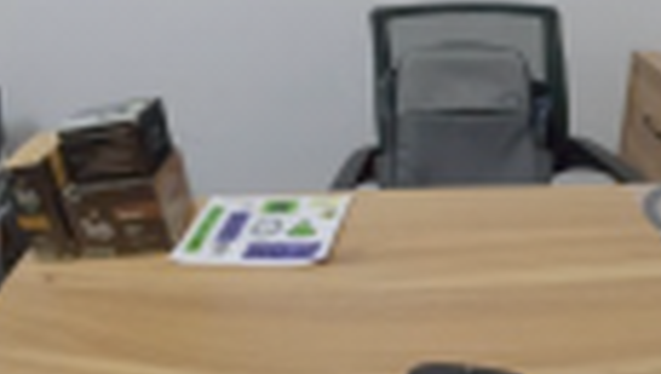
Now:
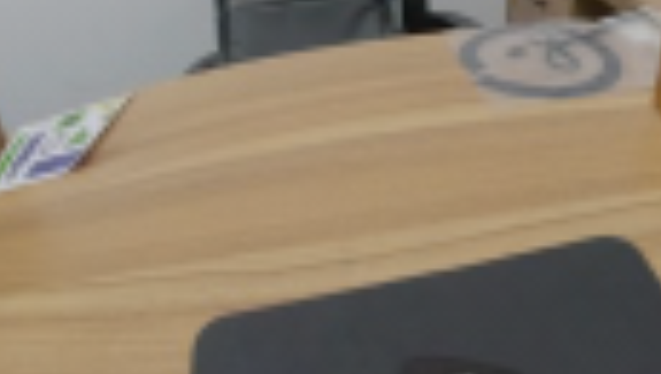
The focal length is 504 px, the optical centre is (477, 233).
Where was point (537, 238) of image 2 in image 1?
out of view
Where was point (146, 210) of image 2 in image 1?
[424, 318]
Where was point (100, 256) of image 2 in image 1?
[389, 354]
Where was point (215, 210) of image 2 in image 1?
[494, 328]
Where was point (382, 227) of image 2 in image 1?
[630, 355]
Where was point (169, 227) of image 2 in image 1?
[456, 338]
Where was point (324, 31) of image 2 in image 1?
[486, 148]
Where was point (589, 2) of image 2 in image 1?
out of view
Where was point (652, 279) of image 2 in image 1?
out of view
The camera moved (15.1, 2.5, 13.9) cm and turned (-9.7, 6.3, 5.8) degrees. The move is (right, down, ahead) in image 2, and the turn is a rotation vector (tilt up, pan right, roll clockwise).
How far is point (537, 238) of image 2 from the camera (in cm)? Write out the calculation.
In image 1: out of view, so can't triangulate
Estimated depth ≈ 29.6 cm
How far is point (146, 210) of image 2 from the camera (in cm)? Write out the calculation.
In image 1: (424, 318)
Lens distortion: too large to triangulate
Estimated depth ≈ 31.2 cm
